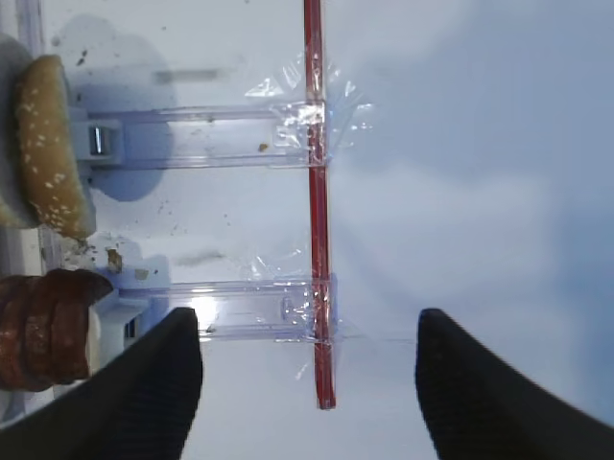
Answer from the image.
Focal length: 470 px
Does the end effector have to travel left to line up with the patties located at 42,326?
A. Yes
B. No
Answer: A
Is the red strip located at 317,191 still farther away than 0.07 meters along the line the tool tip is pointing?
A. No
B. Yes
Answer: B
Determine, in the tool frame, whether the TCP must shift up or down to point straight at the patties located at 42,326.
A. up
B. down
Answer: B
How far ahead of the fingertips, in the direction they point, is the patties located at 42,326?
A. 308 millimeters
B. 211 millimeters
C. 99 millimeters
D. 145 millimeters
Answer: C
